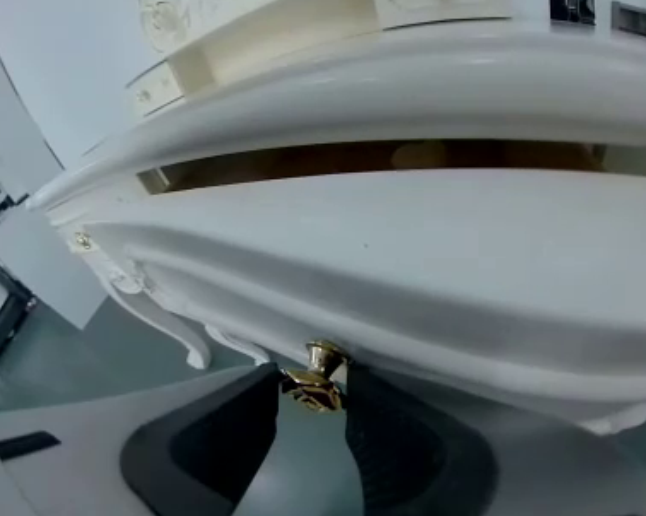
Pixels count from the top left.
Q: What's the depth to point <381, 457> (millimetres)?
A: I'd say 78 mm.
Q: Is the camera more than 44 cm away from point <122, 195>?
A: No.
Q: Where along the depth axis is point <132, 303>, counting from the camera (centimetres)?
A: Its depth is about 56.3 cm.
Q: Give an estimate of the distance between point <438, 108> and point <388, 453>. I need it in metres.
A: My estimate is 0.111 m.
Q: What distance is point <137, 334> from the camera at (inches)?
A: Looks like 40.3 in.
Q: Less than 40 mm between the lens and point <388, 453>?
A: No.
